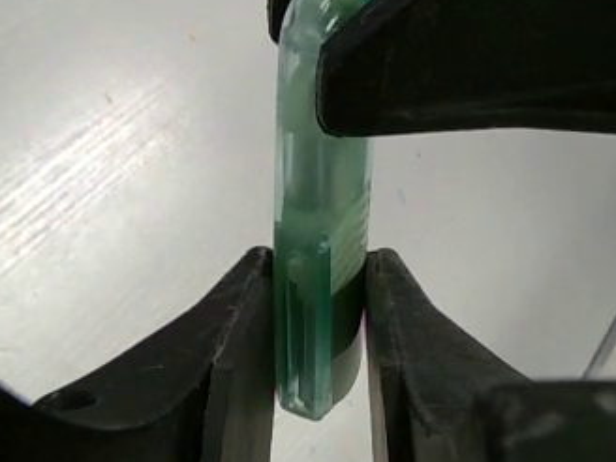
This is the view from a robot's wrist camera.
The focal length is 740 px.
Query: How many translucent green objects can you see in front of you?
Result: There is one translucent green object.
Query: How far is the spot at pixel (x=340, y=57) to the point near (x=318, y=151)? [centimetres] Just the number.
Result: 1.9
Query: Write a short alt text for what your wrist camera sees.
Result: A shiny, see-through green object among black gripper parts, above a pale surface.
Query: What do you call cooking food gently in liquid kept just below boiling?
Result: Simmering.
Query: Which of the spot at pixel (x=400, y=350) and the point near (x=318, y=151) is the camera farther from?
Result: point near (x=318, y=151)
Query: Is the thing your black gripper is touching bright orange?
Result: No, it is a translucent green.
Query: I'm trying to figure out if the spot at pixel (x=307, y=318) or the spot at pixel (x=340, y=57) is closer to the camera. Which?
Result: spot at pixel (x=340, y=57)
